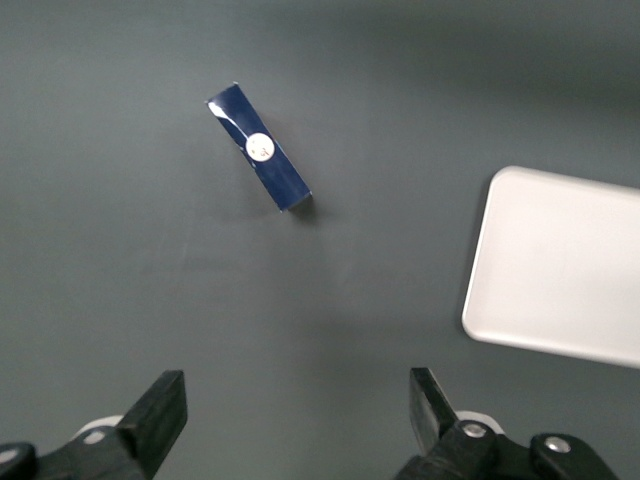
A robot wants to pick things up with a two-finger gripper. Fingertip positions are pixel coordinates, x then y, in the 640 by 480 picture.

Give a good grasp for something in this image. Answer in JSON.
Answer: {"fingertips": [[241, 165], [282, 137]]}

